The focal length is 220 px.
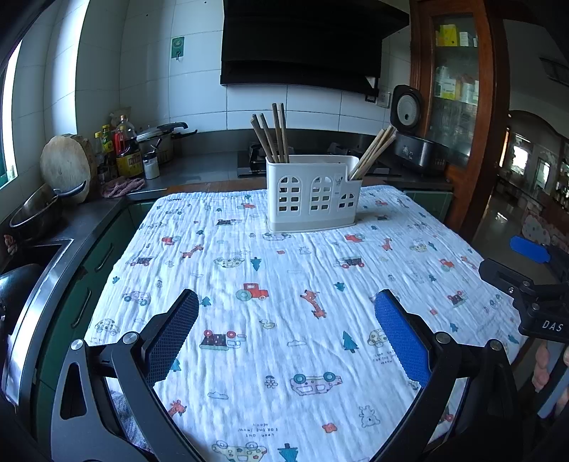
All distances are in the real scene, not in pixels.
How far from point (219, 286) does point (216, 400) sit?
174 mm

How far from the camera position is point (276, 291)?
12.18 inches

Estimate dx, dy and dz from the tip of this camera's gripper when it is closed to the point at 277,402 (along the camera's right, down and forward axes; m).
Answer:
(-0.009, 0.142, 0.043)

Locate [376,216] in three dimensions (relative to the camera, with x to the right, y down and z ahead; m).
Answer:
(0.226, -0.034, 0.525)

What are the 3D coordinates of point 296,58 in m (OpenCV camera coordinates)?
(0.046, -0.875, 0.872)

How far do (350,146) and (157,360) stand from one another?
1284mm

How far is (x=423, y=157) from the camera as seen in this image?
942mm

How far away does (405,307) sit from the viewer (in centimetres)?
28.0

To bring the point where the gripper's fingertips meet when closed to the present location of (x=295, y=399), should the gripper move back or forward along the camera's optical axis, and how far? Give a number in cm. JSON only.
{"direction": "forward", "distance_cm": 4.6}

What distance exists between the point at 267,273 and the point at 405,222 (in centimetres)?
38.3

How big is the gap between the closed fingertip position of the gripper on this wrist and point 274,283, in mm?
198

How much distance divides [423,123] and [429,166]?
1.355 ft

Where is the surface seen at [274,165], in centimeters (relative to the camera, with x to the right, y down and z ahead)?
(-2.2, -11.2, 37.0)

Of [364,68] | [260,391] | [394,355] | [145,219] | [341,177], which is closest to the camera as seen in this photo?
[260,391]

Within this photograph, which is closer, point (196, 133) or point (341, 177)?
point (341, 177)

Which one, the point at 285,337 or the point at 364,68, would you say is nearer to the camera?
the point at 285,337

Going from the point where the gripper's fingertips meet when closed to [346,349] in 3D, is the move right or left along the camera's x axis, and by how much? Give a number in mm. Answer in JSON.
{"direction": "right", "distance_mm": 72}

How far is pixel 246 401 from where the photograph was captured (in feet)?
0.56

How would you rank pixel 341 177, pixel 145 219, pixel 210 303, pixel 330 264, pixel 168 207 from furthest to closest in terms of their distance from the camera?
pixel 168 207
pixel 145 219
pixel 341 177
pixel 330 264
pixel 210 303

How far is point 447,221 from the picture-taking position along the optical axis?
3.397 ft

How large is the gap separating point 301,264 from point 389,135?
27.7 centimetres

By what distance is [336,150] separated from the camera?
1.07 m

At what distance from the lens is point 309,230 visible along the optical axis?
0.45 metres

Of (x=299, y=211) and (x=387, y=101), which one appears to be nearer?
(x=299, y=211)

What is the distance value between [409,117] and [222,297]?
4.613ft

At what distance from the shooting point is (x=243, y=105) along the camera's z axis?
1046 millimetres

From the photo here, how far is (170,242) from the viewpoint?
0.40 m
